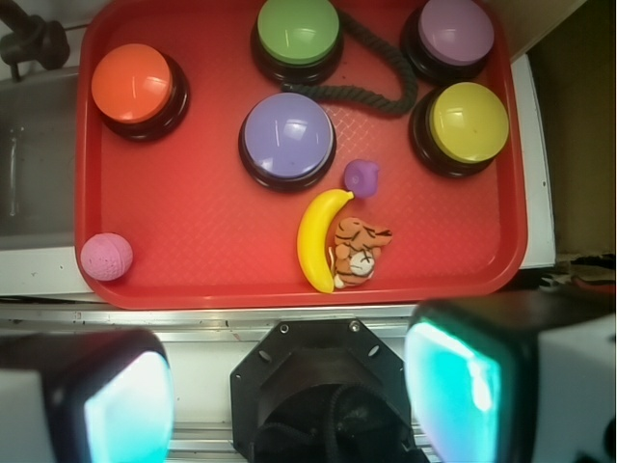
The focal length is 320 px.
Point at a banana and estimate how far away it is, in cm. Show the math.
Position in the image: (317, 239)
Edge pixels: (311, 284), (330, 189)
Apparent size = sqrt((330 - 311)**2 + (284 - 189)**2) = 97 px
True size ~ 8.4 cm
Depth = focal length * true size / apparent size = 320 * 8.4 / 97 = 27.7 cm
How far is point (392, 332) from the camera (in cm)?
28.3
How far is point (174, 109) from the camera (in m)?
0.277
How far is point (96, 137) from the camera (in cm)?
28.5
